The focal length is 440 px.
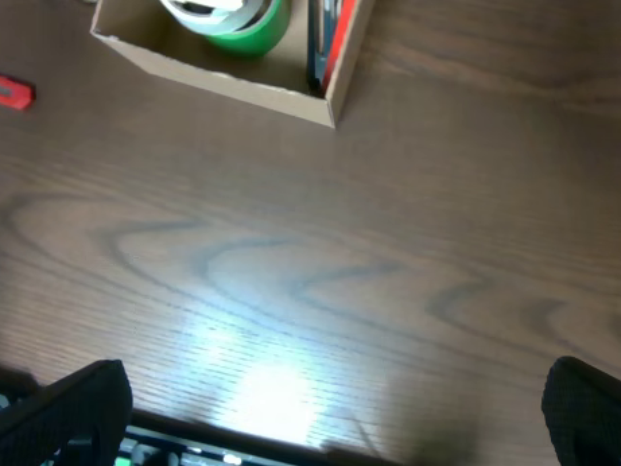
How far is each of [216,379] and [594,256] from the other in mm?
385

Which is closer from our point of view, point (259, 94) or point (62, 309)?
point (259, 94)

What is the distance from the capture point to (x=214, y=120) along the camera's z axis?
0.430 meters

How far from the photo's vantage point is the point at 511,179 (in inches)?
15.89

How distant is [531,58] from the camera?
398 mm

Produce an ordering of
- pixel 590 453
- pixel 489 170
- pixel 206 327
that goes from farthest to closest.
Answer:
pixel 206 327 > pixel 489 170 > pixel 590 453

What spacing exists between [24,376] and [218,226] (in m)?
0.255

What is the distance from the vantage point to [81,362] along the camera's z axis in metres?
0.453

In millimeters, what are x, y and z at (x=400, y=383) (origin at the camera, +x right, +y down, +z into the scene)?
(89, 146, 421)

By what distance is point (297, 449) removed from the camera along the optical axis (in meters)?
0.434

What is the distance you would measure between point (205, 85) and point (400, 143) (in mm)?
189

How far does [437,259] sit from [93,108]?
36.7 centimetres

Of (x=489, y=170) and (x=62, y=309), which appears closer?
(x=489, y=170)

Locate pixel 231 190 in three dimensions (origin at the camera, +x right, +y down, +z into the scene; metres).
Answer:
(-0.076, -0.041, 0.431)

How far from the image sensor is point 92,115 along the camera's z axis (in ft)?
1.448

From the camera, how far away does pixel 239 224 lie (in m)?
0.431

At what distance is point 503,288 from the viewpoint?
0.408 metres

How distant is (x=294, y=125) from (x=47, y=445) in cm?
37.7

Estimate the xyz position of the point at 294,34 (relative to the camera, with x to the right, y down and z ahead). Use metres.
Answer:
(-0.015, -0.191, 0.419)

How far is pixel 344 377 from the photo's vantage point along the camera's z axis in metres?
0.426

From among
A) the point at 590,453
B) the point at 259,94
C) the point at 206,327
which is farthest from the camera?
the point at 206,327

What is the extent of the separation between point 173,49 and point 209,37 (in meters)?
0.069

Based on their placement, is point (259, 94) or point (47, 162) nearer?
point (259, 94)
